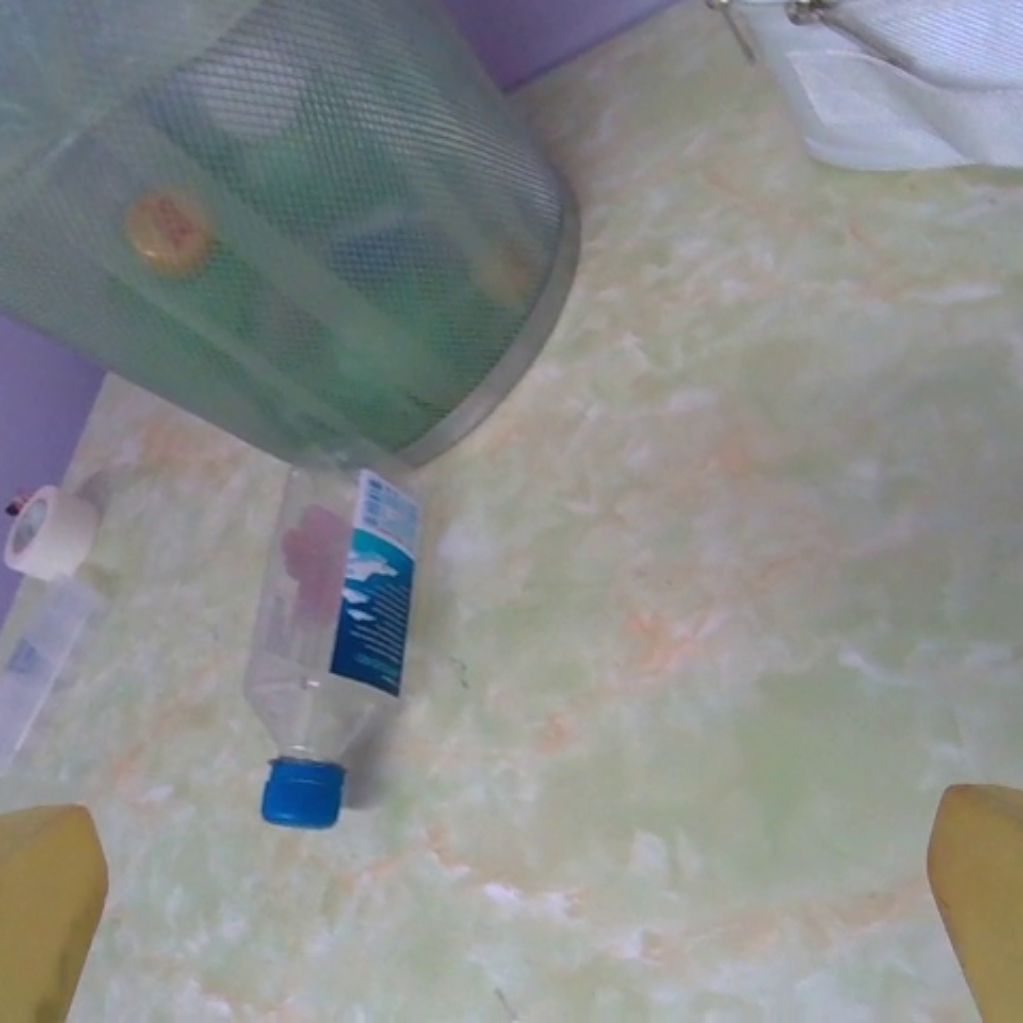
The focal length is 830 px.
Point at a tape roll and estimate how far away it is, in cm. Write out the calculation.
Pixel: (50, 542)
Edge pixels: (34, 576), (69, 495)
Size in pixels = sqrt((69 - 34)**2 + (576 - 495)**2) = 88 px
Physical size ~ 6.3 cm
Distance from the camera = focal length * physical size / size in pixels = 830 * 6.3 / 88 = 59.4 cm
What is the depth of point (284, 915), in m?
0.34
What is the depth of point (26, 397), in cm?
76.0
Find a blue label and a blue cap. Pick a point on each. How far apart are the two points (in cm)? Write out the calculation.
Blue label: at (380, 565), depth ~ 34.7 cm
Blue cap: at (301, 798), depth ~ 31.4 cm
Offset across the image ~ 9.0 cm
Depth offset = 34.7 - 31.4 = 3.3 cm
Distance = sqrt(offset across the image**2 + depth offset**2) = sqrt(9.0**2 + 3.3**2) = 9.6 cm
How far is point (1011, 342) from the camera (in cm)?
25.7
